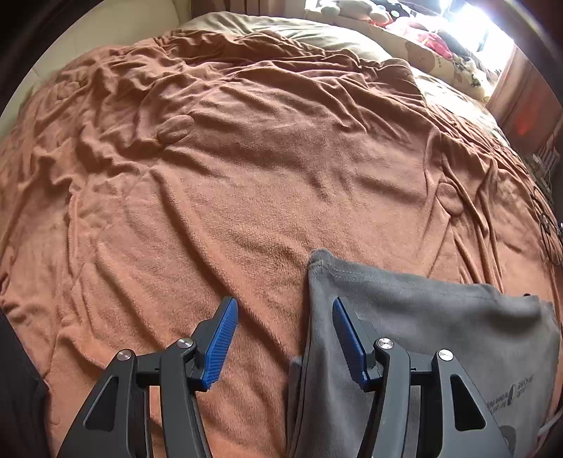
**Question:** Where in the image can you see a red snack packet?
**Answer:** Not in view

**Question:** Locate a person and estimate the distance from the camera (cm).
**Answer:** Not found

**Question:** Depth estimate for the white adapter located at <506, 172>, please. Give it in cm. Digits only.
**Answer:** Not in this picture

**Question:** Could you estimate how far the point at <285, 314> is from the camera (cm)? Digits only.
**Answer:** 14.9

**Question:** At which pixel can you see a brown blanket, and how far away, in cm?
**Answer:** <246, 175>, 21.7 centimetres

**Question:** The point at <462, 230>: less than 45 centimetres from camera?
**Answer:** Yes

